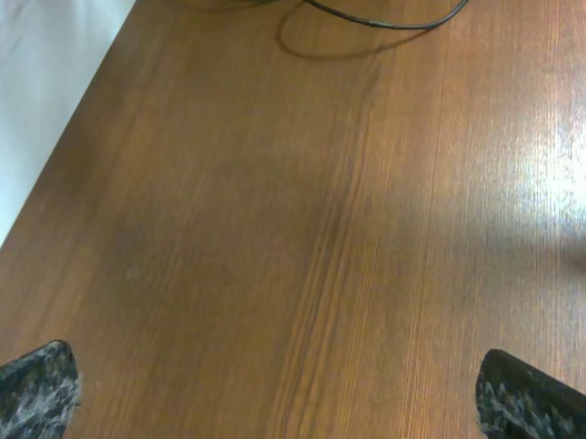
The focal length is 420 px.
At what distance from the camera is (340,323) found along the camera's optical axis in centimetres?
37.1

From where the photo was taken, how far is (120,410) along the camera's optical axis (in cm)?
37.7

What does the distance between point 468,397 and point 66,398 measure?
0.32m

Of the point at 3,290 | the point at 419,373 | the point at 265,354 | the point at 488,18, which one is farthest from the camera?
the point at 488,18

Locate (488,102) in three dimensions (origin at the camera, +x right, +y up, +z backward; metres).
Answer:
(0.208, 0.125, -0.447)

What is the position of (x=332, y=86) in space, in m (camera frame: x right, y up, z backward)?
(0.048, 0.160, -0.504)

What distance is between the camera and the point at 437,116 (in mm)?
453

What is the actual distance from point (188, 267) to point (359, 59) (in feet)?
1.06

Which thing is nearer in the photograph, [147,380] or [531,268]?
[531,268]

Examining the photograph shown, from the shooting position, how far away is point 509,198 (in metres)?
0.39

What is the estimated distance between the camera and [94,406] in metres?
0.38

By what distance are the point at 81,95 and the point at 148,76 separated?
107 millimetres

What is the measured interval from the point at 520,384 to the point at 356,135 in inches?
15.85

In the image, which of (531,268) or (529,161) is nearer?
(531,268)

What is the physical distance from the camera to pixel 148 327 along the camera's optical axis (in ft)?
1.34

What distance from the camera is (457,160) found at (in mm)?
422

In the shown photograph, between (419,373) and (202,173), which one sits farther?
(202,173)

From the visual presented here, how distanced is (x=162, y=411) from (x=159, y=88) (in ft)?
1.37

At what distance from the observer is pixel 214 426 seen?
1.158ft

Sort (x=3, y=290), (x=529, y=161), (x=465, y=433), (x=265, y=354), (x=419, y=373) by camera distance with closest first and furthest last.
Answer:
(x=465, y=433) < (x=419, y=373) < (x=265, y=354) < (x=529, y=161) < (x=3, y=290)

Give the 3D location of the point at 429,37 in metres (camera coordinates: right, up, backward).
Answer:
(0.165, 0.220, -0.509)

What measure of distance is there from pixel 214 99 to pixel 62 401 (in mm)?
495

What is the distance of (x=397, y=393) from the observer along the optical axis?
0.34 metres
